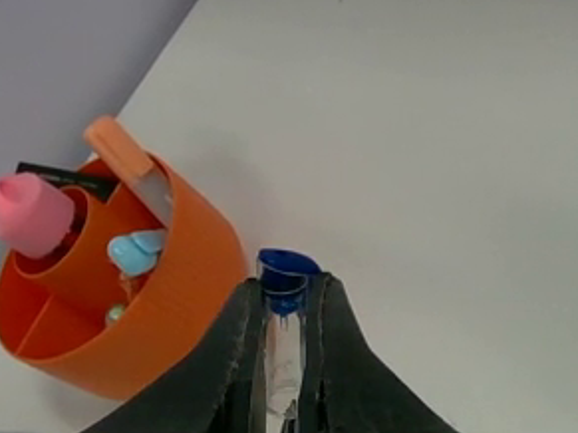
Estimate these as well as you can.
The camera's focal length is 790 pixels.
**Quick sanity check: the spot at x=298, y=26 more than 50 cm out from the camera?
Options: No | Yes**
Yes

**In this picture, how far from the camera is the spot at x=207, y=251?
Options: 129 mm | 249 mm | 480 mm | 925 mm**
480 mm

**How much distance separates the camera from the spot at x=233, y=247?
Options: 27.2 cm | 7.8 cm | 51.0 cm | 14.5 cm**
51.0 cm

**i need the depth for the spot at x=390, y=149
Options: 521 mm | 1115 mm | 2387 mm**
521 mm

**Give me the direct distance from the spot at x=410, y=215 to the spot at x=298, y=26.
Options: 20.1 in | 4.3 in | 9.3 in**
9.3 in

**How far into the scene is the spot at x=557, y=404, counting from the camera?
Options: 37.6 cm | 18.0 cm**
37.6 cm

